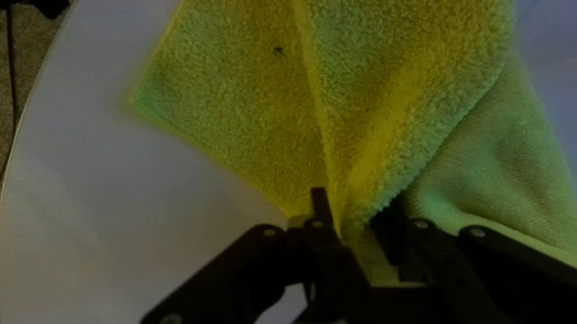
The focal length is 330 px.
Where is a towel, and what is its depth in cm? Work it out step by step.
Pixel: (359, 97)
Opposite edges: (190, 142), (556, 142)
Apparent size = 556 − 190 = 366 px
True size ≈ 19.8 cm
Depth = focal length × true size ÷ apparent size = 330 × 19.8 ÷ 366 = 17.9 cm
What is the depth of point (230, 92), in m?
0.188
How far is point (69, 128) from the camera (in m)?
0.221
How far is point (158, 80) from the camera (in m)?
0.192
